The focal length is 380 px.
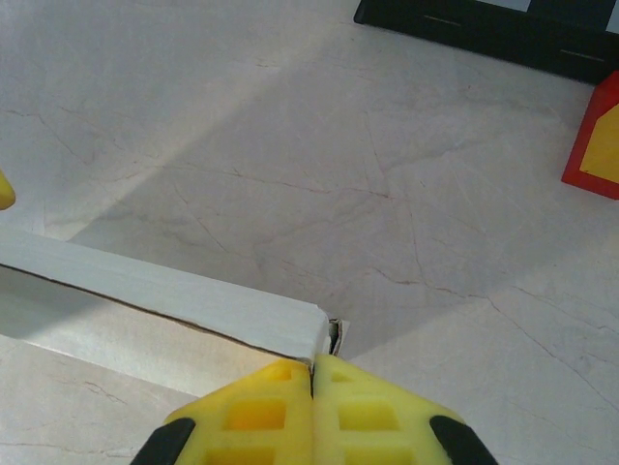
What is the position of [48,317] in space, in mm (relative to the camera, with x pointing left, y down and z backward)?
(75, 24, -111)

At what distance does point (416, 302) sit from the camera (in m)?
0.222

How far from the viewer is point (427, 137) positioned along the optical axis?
0.239m

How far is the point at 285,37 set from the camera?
0.265 metres

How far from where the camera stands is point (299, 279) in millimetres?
234

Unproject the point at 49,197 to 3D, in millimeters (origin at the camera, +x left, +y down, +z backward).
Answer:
(182, -26, -268)

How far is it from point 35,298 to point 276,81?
0.664ft

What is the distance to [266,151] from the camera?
0.826 feet

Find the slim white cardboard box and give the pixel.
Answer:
[174,291]

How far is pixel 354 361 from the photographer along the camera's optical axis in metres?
0.221

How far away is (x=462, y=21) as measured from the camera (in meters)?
0.222

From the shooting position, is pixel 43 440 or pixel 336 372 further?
pixel 43 440

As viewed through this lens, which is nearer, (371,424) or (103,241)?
(371,424)

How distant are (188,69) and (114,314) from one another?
220 millimetres

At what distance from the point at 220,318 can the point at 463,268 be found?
16.4 centimetres

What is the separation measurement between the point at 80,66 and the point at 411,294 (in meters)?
0.290

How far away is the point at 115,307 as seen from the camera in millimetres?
105

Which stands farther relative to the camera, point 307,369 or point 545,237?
point 545,237
